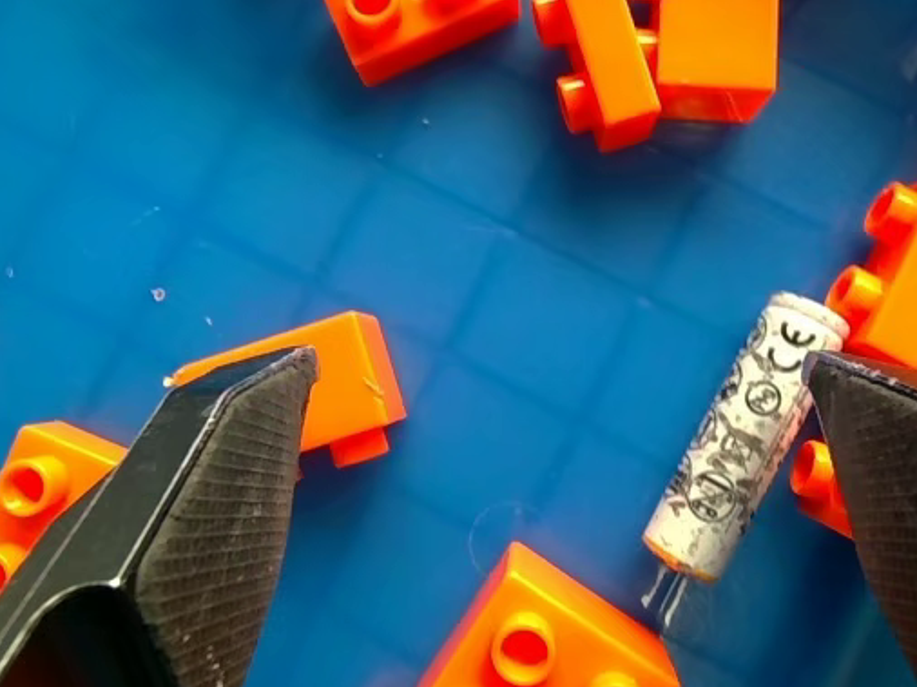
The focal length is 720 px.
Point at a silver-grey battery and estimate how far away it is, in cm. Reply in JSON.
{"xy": [705, 510], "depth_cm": 12.1}
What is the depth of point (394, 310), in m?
0.136
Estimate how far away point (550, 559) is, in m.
0.132
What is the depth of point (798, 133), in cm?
13.6
